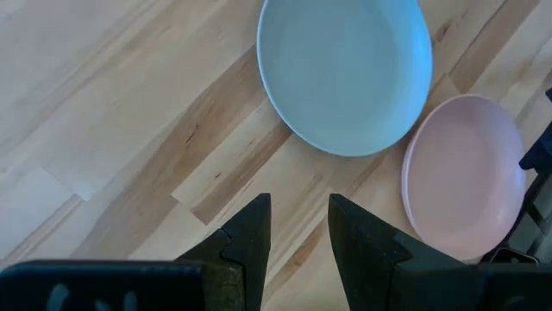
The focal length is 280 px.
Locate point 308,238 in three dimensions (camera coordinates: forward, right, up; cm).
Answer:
(29.4, 3.2, -8.5)

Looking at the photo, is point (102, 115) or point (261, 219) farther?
point (102, 115)

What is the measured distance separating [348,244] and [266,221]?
2.6 centimetres

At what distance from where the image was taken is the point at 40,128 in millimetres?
215

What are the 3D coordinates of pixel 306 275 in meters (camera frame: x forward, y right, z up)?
(0.295, 0.030, -0.124)

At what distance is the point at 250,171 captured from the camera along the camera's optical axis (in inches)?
10.66

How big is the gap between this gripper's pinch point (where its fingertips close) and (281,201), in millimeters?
175

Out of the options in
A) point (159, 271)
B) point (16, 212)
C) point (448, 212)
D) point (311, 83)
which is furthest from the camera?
point (448, 212)

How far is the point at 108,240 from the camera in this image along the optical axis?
233 mm

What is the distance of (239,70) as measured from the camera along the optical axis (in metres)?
0.263

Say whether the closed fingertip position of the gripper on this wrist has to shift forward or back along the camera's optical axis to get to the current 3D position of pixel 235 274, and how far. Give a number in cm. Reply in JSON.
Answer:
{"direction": "back", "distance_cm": 6.1}

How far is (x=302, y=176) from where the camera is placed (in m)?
0.289

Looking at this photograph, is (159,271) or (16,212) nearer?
(159,271)

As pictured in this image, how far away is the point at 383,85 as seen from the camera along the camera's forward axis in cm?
31.3

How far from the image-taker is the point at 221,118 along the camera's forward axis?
260 mm

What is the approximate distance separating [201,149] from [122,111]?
0.072 m

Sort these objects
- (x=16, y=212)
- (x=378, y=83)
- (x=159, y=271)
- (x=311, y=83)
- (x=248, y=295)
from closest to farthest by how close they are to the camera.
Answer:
(x=159, y=271) → (x=248, y=295) → (x=16, y=212) → (x=311, y=83) → (x=378, y=83)

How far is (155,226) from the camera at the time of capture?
0.804ft

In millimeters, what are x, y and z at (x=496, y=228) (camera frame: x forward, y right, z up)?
(379, 300, -97)

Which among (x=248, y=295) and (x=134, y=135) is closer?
(x=248, y=295)

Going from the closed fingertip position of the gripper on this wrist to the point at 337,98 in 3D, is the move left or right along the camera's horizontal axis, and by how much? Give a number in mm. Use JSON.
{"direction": "right", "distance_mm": 53}

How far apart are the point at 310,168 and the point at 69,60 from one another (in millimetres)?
229

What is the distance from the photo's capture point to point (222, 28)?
256 mm

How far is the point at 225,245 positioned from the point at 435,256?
1.87 inches

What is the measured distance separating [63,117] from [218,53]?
0.449 feet

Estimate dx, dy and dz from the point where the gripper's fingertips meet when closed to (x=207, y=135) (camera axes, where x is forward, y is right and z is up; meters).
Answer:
(0.147, -0.075, 0.040)

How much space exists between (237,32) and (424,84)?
0.206m
